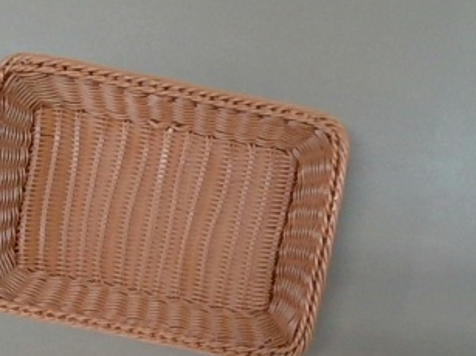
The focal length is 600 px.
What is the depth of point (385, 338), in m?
0.639
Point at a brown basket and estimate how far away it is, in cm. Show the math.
Pixel: (149, 208)
Endpoints: (125, 334), (176, 82)
Size in pixels = √((176 - 125)² + (334 - 82)²) = 257 px
Actual size ≈ 24.3 cm
Distance from the camera = focal length · actual size / size in pixels = 600 · 24.3 / 257 = 56.7 cm
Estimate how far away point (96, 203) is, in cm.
62.4
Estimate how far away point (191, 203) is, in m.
0.623
